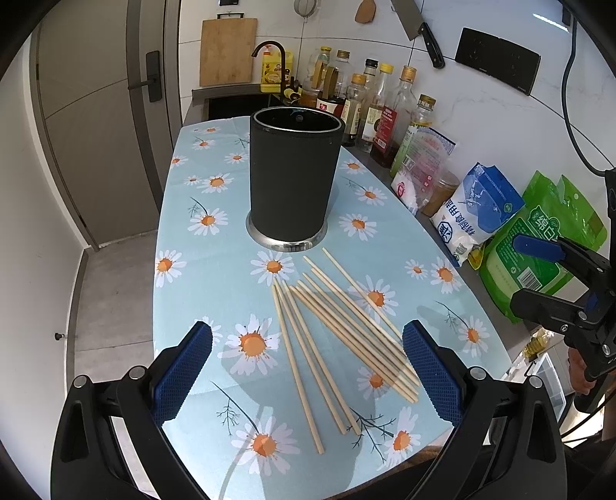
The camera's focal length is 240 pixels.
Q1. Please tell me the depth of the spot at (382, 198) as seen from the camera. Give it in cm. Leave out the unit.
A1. 42.6

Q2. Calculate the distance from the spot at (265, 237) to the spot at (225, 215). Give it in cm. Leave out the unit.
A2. 8.6

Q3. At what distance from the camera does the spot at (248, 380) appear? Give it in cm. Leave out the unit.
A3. 20.3

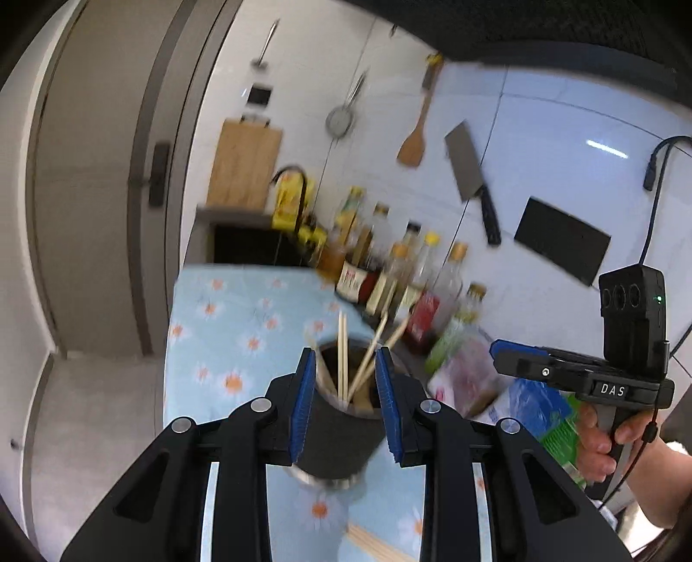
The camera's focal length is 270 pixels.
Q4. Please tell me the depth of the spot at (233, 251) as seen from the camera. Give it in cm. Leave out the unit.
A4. 103.1

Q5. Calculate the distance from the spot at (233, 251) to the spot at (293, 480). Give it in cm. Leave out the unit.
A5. 95.9

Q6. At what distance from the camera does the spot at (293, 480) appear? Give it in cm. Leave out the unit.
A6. 25.5

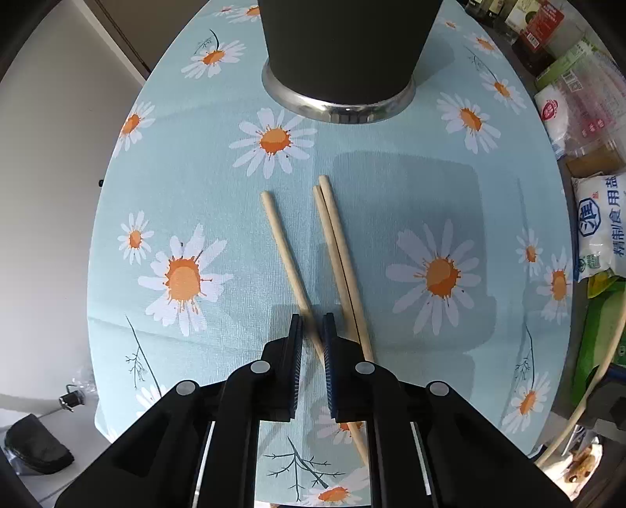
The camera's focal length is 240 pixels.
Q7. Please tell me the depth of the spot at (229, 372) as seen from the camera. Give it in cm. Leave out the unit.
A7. 12.6

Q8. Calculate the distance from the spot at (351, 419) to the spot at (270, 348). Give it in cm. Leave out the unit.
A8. 4.6

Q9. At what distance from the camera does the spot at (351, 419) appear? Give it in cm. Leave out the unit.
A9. 6.5

